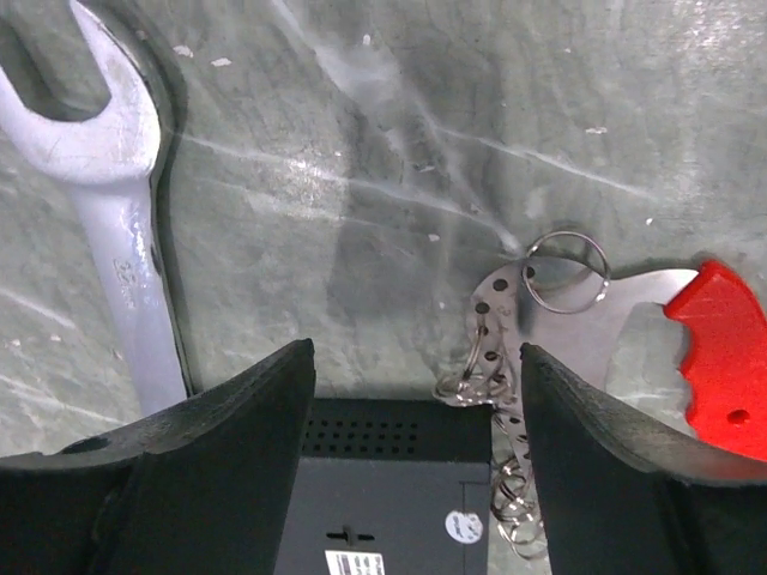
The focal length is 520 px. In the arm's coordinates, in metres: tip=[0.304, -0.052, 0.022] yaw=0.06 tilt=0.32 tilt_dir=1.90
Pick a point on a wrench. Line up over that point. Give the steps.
Wrench: at (97, 150)
Spot straight below the gripper: (422, 322)
Offset right in the picture ~ -0.079 m
Offset up in the picture ~ 0.056 m
Picture right, in the arm's axes = (cos(yaw), sin(yaw)) = (cos(0.06), sin(0.06)) = (0.998, 0.060)
Picture up, in the arm's axes = (-sin(yaw), cos(yaw)) = (-0.060, 0.998)
Move = offset right * picture right + offset up * picture up = -0.079 * (0.998, 0.060) + 0.056 * (-0.060, 0.998) = (-0.082, 0.051) m
New position = tip + move = (0.304, -0.052) + (-0.082, 0.051) = (0.222, -0.001) m
Distance to move = sqrt((-0.082)**2 + 0.051**2) = 0.097 m
Lined up already (within 0.02 m)? 0.097 >= 0.02, so no
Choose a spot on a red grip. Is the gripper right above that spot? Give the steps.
Red grip: at (729, 368)
Spot straight below the gripper: (422, 322)
Offset right in the picture ~ 0.095 m
Offset up in the picture ~ -0.010 m
Picture right, in the arm's axes = (cos(yaw), sin(yaw)) = (cos(0.06), sin(0.06)) = (0.998, 0.060)
Picture up, in the arm's axes = (-sin(yaw), cos(yaw)) = (-0.060, 0.998)
Move = offset right * picture right + offset up * picture up = 0.095 * (0.998, 0.060) + (-0.010) * (-0.060, 0.998) = (0.095, -0.004) m
New position = tip + move = (0.304, -0.052) + (0.095, -0.004) = (0.399, -0.056) m
Distance to move = sqrt(0.095**2 + (-0.004)**2) = 0.095 m
Lined up (within 0.02 m)? 0.095 >= 0.02, so no
